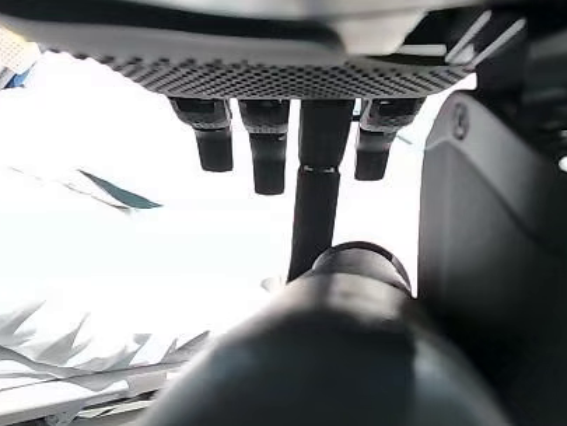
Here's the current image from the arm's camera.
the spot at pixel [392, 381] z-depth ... 6cm
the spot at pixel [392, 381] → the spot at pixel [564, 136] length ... 4cm
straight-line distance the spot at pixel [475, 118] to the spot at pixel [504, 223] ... 2cm
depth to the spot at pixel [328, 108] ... 13cm
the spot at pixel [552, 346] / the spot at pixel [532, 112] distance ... 4cm
